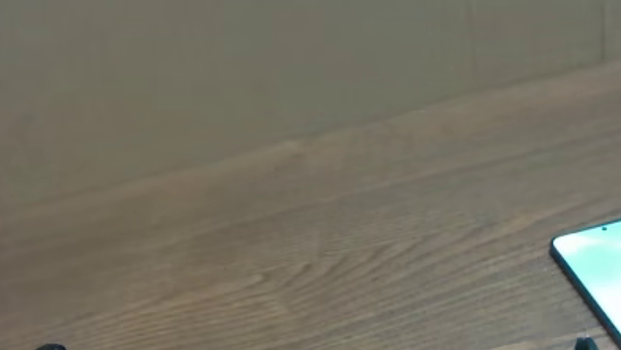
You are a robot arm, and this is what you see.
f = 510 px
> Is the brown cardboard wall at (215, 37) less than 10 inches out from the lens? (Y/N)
N
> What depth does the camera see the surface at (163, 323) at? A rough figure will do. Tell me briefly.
16 inches or so.
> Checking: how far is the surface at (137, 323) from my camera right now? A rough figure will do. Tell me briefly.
Around 16 inches.
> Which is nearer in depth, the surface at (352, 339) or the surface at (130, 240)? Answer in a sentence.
The surface at (352, 339) sits closer.
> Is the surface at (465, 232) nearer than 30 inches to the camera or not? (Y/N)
Y
